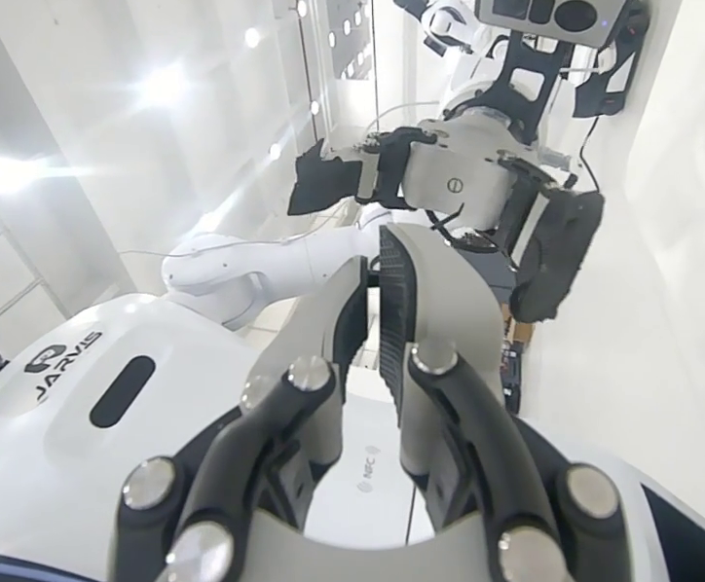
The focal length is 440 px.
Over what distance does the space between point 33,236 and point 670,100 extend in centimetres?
505.4

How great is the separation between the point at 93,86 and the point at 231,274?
4.64 metres

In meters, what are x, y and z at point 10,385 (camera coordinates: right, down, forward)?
(-0.299, 0.080, 0.403)

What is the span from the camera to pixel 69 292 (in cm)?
461.3

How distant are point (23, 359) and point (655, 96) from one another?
73.3cm

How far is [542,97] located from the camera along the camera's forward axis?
0.840 feet

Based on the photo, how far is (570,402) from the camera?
128.77 inches

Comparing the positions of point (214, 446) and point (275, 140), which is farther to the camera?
point (275, 140)

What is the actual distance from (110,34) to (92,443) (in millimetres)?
5056

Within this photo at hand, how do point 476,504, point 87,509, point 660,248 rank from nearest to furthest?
point 476,504 < point 87,509 < point 660,248

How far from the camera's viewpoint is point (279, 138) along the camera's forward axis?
650.6cm

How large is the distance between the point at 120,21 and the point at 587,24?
5.32m

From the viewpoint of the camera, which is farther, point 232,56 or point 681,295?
point 232,56

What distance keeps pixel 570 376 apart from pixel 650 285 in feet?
4.77

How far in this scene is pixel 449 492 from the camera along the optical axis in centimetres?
8.4

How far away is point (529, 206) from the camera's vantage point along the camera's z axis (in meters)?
0.21

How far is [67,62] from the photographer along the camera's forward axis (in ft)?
12.66

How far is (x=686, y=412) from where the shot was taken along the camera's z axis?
165.9cm

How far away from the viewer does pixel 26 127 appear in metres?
3.78

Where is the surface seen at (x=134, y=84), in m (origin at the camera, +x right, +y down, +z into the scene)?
(-2.265, -2.183, 4.437)

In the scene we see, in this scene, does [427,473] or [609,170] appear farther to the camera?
[609,170]

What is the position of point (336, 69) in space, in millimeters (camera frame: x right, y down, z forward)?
(-258, -3751, 6978)

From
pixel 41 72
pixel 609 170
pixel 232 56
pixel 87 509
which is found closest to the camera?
pixel 87 509
